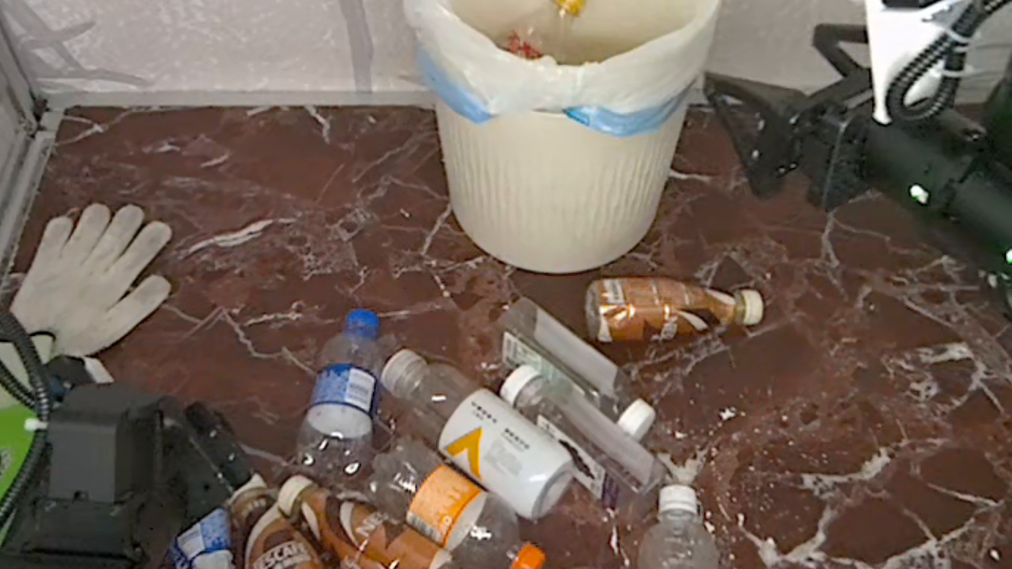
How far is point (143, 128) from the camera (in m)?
1.224
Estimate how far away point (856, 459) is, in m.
0.965
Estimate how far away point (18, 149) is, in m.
1.267
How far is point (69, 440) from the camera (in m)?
0.611
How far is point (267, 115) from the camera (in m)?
1.240
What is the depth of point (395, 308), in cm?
106.2
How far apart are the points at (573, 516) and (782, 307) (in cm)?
30.4
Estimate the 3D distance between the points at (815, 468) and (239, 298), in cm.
56.5
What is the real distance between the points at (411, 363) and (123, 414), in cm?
38.8
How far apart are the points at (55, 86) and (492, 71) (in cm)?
65.5
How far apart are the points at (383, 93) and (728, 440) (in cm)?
57.5
